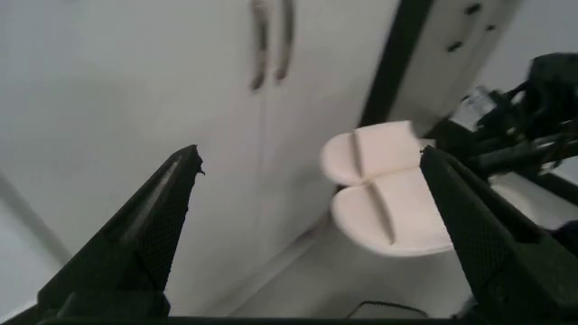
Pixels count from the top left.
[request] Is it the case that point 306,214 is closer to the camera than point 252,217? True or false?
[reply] False.
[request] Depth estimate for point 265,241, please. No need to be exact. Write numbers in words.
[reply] Twenty-one inches.
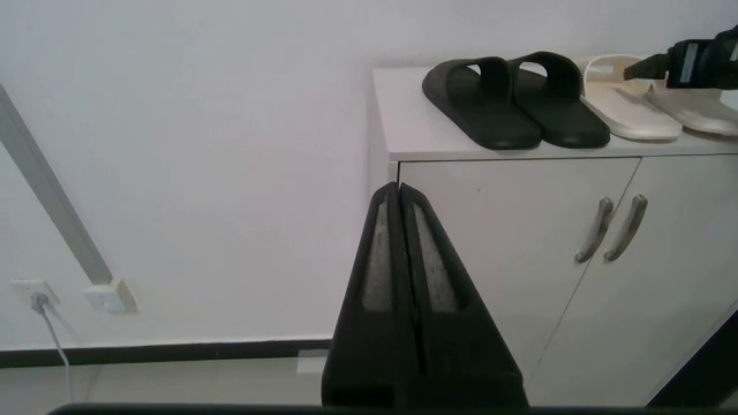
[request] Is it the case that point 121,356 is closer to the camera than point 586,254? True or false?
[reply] False.
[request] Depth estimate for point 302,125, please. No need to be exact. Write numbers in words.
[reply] Twenty-three inches.
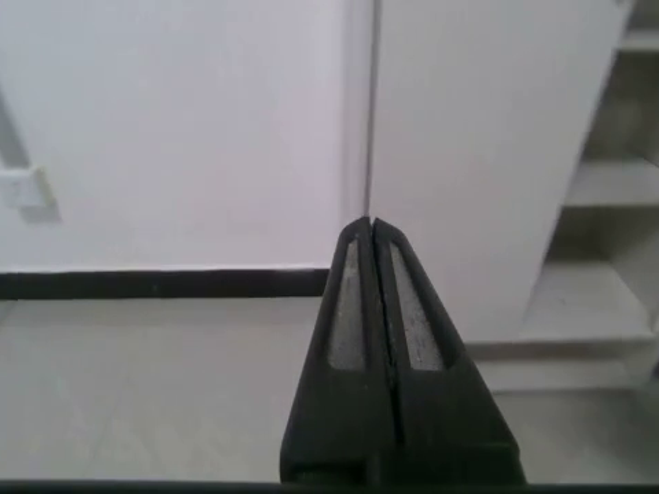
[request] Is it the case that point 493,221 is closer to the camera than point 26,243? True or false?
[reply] True.
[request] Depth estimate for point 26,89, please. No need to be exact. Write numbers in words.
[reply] Twenty-six inches.
